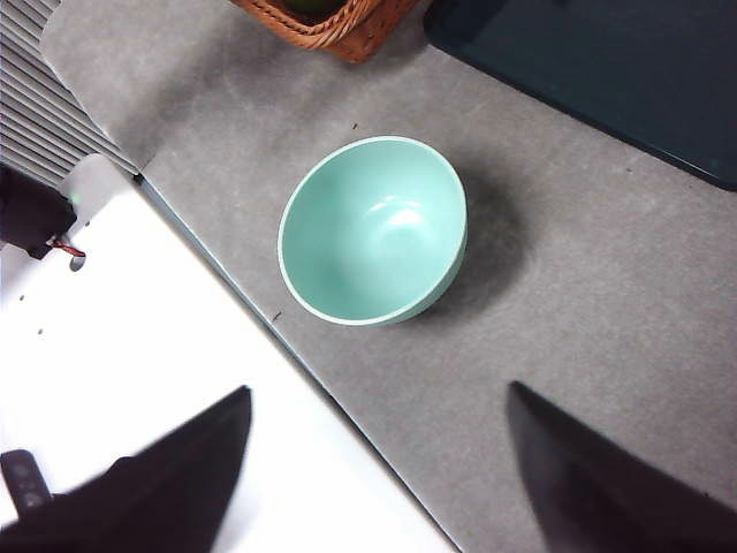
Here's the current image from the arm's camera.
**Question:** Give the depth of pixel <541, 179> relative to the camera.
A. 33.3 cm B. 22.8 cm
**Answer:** A

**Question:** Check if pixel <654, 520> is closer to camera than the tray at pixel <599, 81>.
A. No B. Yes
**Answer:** B

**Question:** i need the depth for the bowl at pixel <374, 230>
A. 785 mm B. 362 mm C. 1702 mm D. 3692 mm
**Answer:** B

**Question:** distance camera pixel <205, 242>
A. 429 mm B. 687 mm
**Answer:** A

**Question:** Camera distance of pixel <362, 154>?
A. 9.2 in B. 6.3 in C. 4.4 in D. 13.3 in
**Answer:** D

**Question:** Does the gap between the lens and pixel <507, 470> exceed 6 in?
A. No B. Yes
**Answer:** B

